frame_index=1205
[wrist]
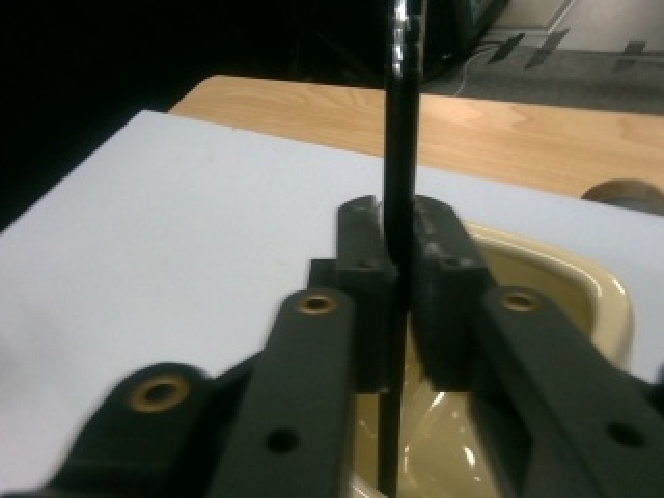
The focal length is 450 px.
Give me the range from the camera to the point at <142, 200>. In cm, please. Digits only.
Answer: 44.6
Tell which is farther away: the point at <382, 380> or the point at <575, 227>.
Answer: point at <575, 227>
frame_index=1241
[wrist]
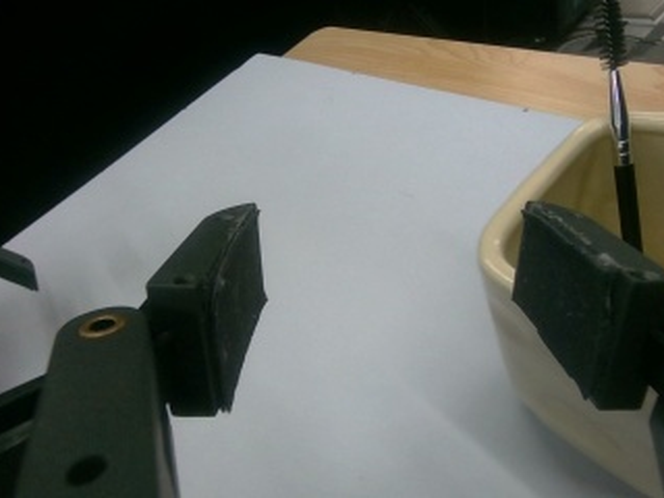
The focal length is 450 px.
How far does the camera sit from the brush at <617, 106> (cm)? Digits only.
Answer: 14.5
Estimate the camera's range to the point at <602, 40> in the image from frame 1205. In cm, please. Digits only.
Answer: 131.3
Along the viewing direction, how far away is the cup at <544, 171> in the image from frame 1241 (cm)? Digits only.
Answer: 15.0
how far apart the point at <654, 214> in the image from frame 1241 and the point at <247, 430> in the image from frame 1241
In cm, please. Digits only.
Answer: 22.0
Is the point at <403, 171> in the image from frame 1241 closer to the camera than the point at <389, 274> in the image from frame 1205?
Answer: no
